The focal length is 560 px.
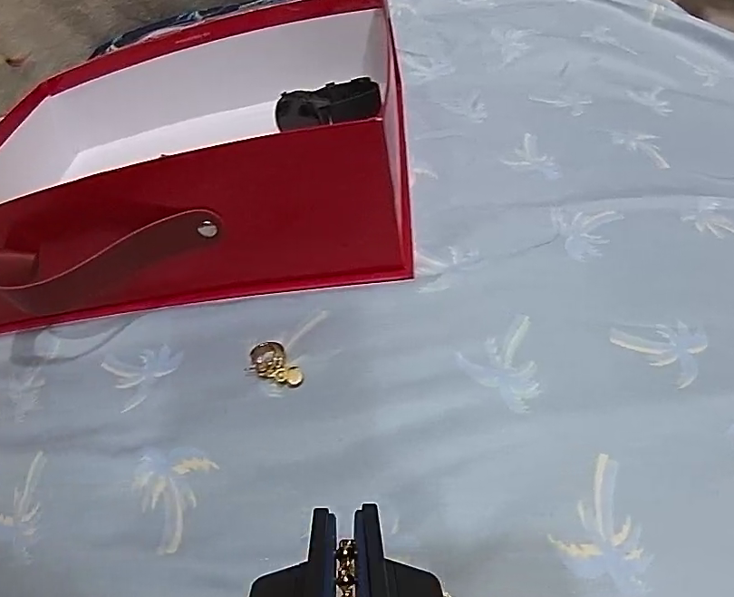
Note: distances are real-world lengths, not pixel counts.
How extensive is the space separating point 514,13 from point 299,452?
457 millimetres

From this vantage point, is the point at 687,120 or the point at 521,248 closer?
the point at 521,248

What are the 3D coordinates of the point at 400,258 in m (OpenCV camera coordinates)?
(0.017, -0.021, 0.293)

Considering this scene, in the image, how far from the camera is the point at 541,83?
43.2 cm

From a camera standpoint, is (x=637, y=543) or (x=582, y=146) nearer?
(x=637, y=543)

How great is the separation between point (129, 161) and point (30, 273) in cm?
21.0

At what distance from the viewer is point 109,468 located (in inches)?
9.29

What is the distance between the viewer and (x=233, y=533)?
0.20 metres

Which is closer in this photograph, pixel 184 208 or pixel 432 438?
pixel 432 438

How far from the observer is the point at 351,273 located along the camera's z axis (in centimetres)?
29.9

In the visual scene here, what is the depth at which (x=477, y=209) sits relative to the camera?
0.33 meters

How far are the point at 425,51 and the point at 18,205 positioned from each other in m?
0.37

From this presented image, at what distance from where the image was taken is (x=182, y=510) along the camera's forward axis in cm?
21.5

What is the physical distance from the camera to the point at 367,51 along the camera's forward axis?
0.44 m

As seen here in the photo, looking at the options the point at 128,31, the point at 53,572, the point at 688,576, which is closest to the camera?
the point at 688,576

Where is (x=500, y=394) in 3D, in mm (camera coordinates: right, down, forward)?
(57, 40, 233)

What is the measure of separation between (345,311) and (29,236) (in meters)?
0.18

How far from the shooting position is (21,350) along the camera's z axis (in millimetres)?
310

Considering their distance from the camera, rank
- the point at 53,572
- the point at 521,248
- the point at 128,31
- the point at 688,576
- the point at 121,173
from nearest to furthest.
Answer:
the point at 688,576 < the point at 53,572 < the point at 121,173 < the point at 521,248 < the point at 128,31

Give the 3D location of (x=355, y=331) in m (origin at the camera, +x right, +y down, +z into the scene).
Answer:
(-0.005, 0.016, 0.272)

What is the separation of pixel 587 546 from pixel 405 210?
20.2cm

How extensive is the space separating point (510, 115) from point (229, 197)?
0.796 feet

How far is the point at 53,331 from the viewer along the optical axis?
313mm
